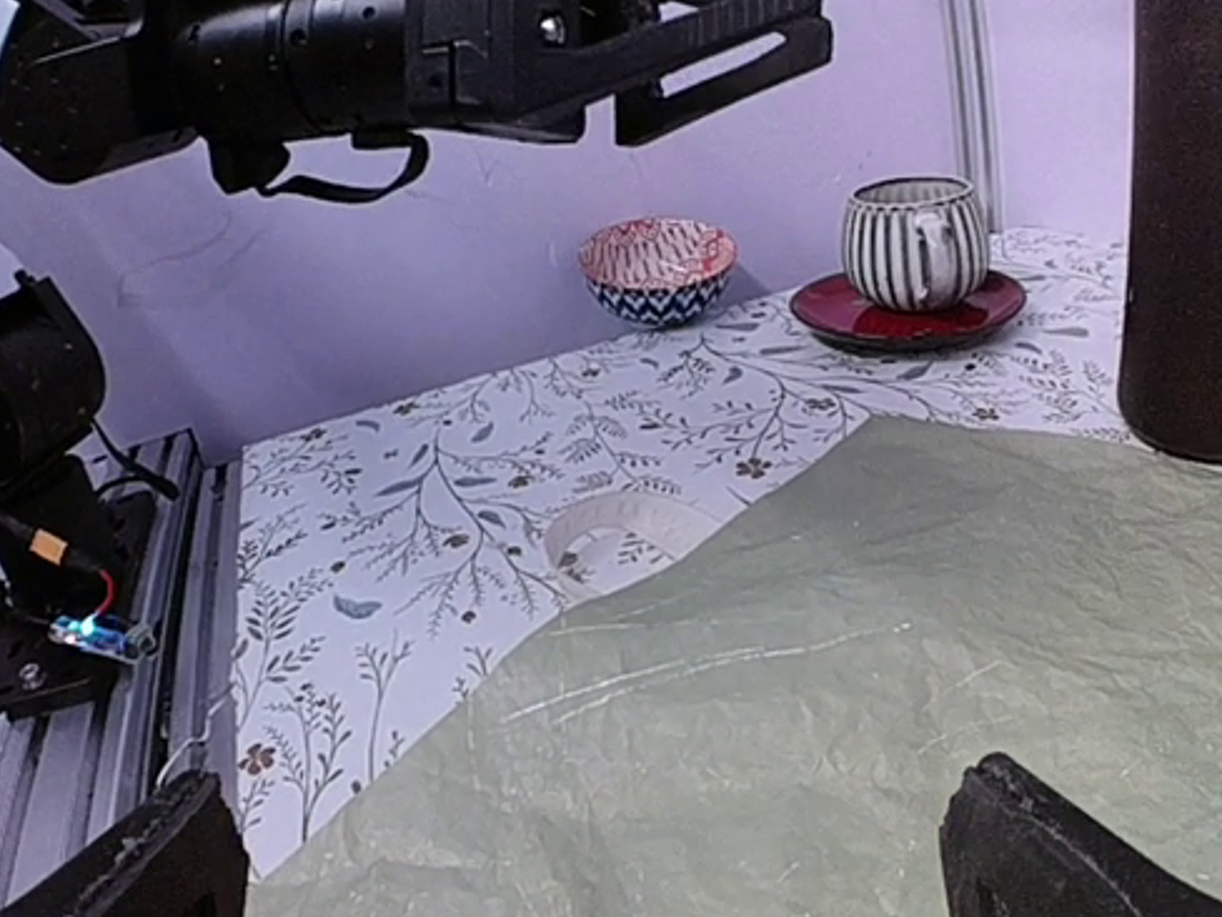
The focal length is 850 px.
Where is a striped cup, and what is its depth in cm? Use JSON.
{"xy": [915, 241], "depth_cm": 48.9}
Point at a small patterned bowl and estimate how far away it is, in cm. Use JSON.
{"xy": [654, 271], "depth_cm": 62.2}
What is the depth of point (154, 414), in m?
0.57
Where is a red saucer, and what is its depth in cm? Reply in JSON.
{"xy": [832, 304], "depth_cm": 55.7}
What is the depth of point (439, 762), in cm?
23.0
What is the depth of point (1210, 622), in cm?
22.4
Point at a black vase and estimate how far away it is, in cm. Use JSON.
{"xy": [1220, 214], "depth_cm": 27.4}
